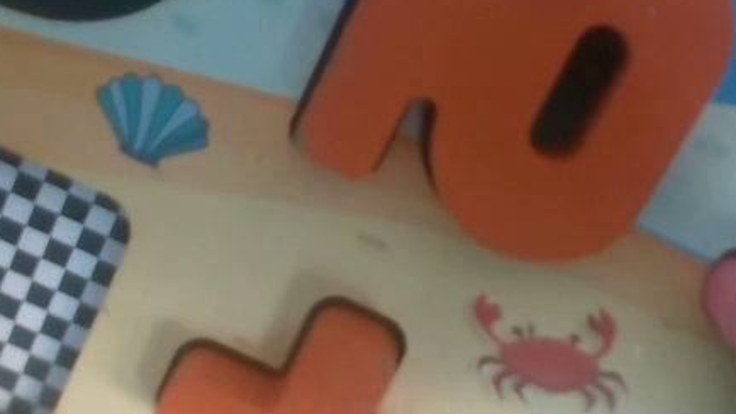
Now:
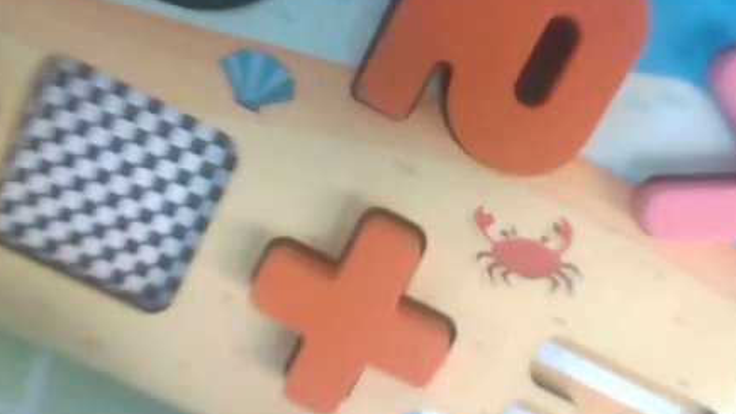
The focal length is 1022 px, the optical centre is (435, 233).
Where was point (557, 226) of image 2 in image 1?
[592, 320]
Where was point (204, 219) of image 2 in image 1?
[88, 310]
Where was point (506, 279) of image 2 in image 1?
[520, 393]
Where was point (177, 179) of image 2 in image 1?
[47, 254]
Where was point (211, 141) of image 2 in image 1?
[92, 202]
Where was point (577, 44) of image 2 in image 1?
[623, 67]
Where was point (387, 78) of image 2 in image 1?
[342, 118]
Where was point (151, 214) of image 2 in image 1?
[15, 304]
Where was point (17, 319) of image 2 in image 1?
out of view
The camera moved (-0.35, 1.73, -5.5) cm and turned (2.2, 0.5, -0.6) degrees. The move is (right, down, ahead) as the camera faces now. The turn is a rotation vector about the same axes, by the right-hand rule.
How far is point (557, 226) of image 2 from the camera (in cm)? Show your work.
In image 1: (592, 320)
Lens distortion: small
Without the rotation = (592, 320) rotated by (-2.2, -0.5, 0.6) degrees = (582, 361)
Disparity in y = 361 − 226 = 135 px
Pixels from centre = 361 − 233 = 128 px
Depth = (focal length × move down − pixels from centre × move ahead) / disparity = (1022 × 1.73 − 128 × (-5.5)) / 135 = (1768.06 − (-704)) / 135 = 2472.06 / 135 = 18.3 cm
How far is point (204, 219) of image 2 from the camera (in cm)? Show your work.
In image 1: (88, 310)
Lens distortion: small
Without the rotation = (88, 310) rotated by (-2.2, -0.5, 0.6) degrees = (76, 346)
Disparity in x = 76 − 204 = -128 px
Pixels from centre = 76 − 435 = -359 px
Depth = (focal length × move right − pixels from centre × move ahead) / disparity = (1022 × (-0.35) − (-359) × (-5.5)) / (-128) = (-357.7 − 1974.5) / (-128) = -2332.2 / (-128) = 18.2 cm
